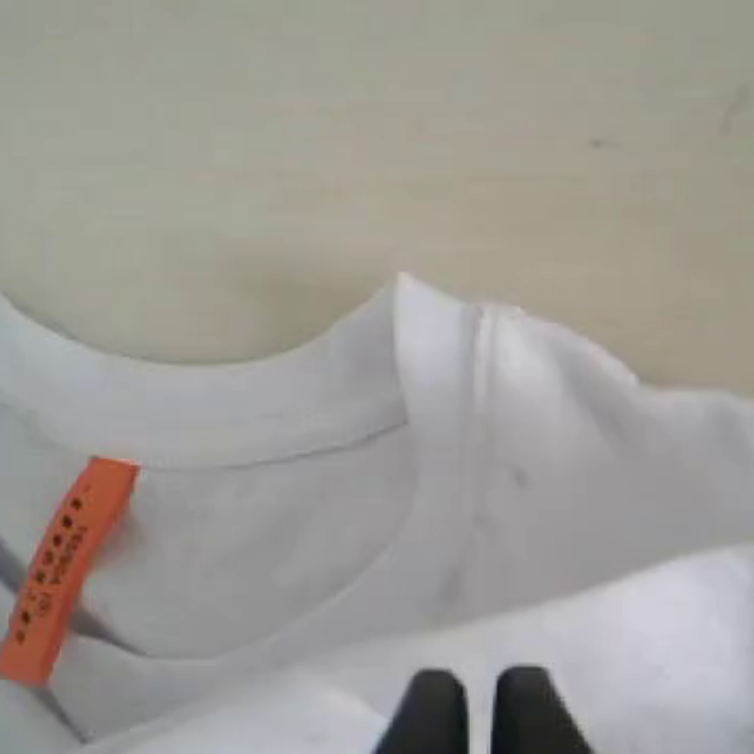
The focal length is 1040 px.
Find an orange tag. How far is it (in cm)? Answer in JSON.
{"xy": [92, 508], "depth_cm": 25.1}
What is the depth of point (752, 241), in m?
0.190
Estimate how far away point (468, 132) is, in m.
0.219
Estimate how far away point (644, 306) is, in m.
0.198
